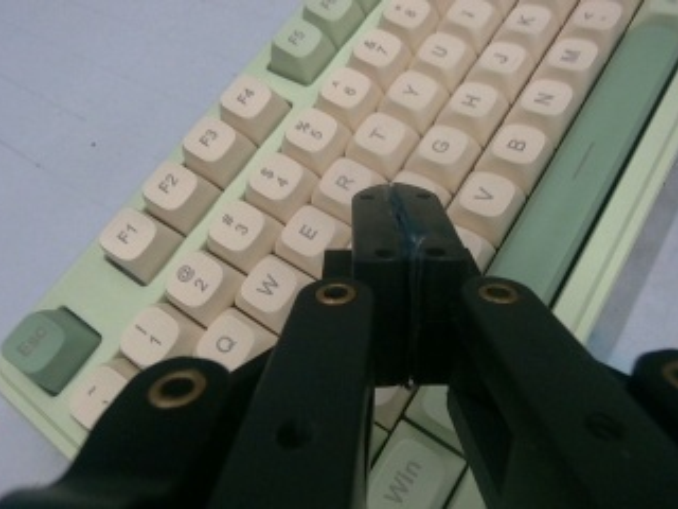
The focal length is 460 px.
[request] When you look at this photo, can you tell me which of the two, point column 308, row 302 or point column 111, row 141, is positioned farther away from the camera that took it?
[reply] Point column 111, row 141.
[request] Has point column 600, row 30 got more than 20 cm of space between it and the camera? Answer yes or no.
[reply] No.
[request] Can you tell how far point column 3, row 393 is from the camera?
[reply] 13.7 cm.
[request] What's the spatial distance between point column 111, row 141 and point column 3, row 393?
[reply] 12.4 cm.
[request] Which one is less deep in the scene, point column 1, row 270 or point column 393, row 342?
[reply] Point column 393, row 342.
[request] What distance separates point column 600, row 30 from point column 1, row 270?
[reply] 24.4 cm.
[request] What's the camera depth reading for point column 556, row 367?
[reply] 6.0 cm.
